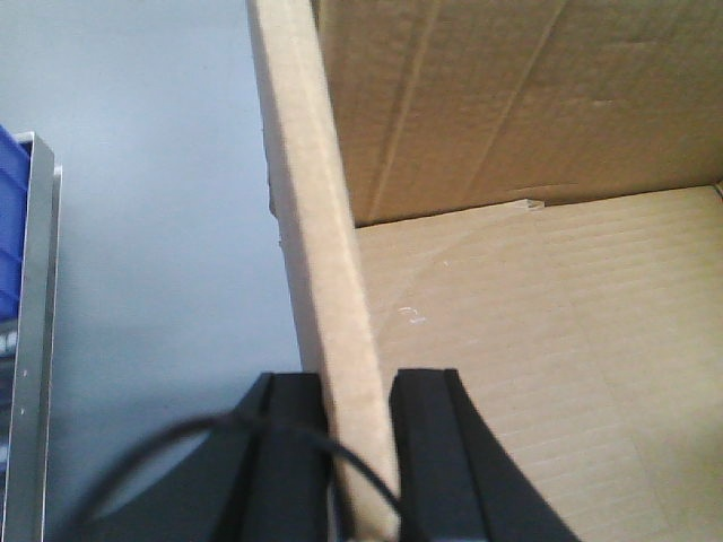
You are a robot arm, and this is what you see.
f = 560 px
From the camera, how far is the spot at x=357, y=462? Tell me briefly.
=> About 0.081 metres from the camera.
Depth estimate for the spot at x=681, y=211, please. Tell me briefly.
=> I'd say 0.359 metres.
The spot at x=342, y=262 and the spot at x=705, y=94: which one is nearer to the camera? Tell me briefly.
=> It looks like the spot at x=342, y=262 is nearer.
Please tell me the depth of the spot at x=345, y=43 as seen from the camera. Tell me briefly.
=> It's roughly 0.198 metres from the lens.
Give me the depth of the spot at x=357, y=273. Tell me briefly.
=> 0.098 metres.
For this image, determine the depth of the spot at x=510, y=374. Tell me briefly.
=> It's about 0.302 metres away.
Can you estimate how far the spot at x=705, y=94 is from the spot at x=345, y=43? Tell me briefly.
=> About 0.196 metres apart.
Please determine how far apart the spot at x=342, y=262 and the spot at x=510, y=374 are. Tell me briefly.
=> 0.232 metres
